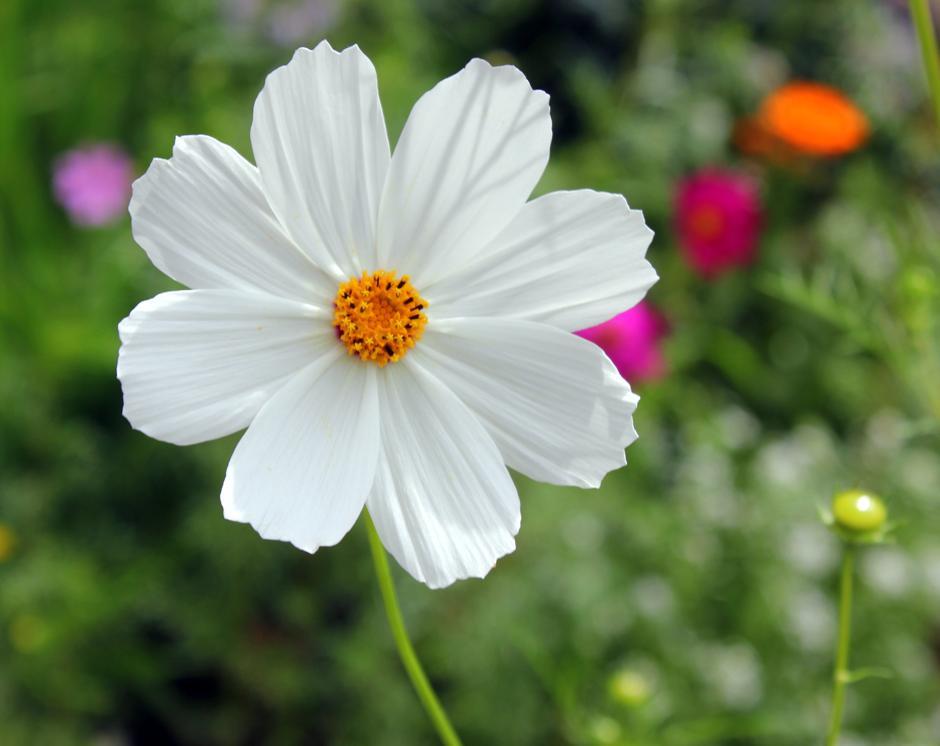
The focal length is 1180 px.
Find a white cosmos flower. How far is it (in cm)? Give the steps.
Pixel: (441, 353)
Opposite edges: (140, 180), (625, 443)
Apparent size = sqrt((625 - 140)**2 + (443 - 180)**2) = 552 px
Physical size ~ 7.9 cm
Distance = focal length * physical size / apparent size = 1180 * 7.9 / 552 = 16.9 cm
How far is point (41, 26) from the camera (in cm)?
48.9
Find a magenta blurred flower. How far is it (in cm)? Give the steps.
Pixel: (717, 220)
Opposite edges: (715, 275), (719, 169)
Apparent size = sqrt((719 - 715)**2 + (275 - 169)**2) = 106 px
Physical size ~ 4.0 cm
Distance = focal length * physical size / apparent size = 1180 * 4.0 / 106 = 44.5 cm
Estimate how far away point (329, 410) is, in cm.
17.3
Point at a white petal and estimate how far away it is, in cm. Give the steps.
Pixel: (324, 155)
Opposite edges: (313, 50), (337, 277)
Apparent size = sqrt((337 - 313)**2 + (277 - 50)**2) = 228 px
Physical size ~ 3.2 cm
Distance = focal length * physical size / apparent size = 1180 * 3.2 / 228 = 16.6 cm
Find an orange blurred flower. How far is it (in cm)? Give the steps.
Pixel: (813, 119)
Opposite edges: (760, 105), (868, 133)
Apparent size = sqrt((868 - 760)**2 + (133 - 105)**2) = 112 px
Physical size ~ 4.6 cm
Distance = focal length * physical size / apparent size = 1180 * 4.6 / 112 = 48.5 cm
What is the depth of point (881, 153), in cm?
58.0
